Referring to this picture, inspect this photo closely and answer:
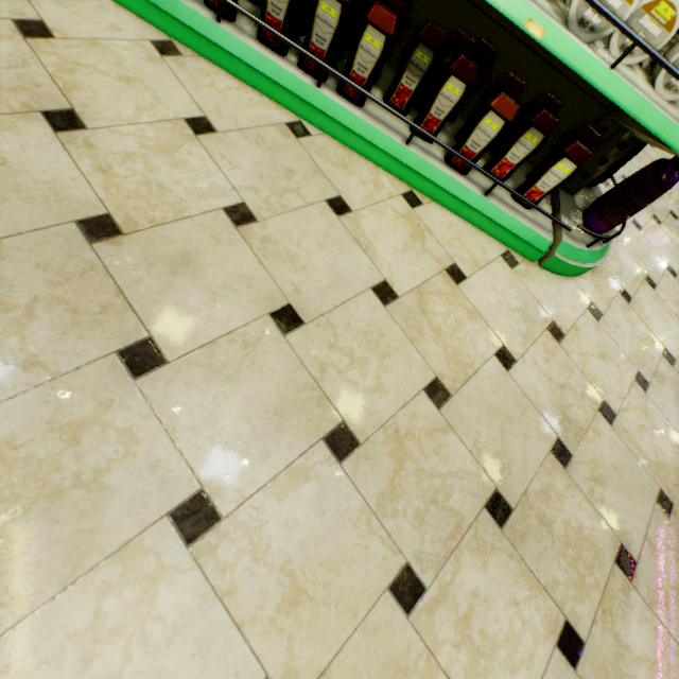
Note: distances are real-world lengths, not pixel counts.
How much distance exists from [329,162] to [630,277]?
218cm

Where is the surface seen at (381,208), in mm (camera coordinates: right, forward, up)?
(195, 1578, 609)

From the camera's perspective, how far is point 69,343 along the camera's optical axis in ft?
2.90

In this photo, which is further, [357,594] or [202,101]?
[202,101]

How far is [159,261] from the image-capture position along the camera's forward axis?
1064 mm

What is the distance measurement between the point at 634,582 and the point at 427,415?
104cm

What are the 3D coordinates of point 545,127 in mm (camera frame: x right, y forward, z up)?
(931, 1532, 955)

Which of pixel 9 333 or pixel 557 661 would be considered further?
pixel 557 661

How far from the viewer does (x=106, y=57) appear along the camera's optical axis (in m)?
1.30

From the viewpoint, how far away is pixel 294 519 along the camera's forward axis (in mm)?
927

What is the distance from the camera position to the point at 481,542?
111cm

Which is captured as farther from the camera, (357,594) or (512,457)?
(512,457)

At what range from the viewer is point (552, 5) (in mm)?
1221

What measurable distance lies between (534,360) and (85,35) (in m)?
2.28

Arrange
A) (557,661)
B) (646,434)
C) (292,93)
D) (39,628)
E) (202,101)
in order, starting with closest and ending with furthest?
(39,628) → (557,661) → (202,101) → (292,93) → (646,434)

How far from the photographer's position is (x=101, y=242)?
1018 millimetres

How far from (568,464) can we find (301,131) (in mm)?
1864

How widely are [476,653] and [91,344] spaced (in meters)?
1.38

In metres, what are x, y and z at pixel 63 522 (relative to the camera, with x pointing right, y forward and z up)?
(-0.61, 0.75, -0.40)

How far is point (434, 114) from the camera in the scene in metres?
1.56

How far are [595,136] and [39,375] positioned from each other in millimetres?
2417

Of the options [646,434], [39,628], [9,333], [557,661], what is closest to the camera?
[39,628]

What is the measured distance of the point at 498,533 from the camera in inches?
45.3
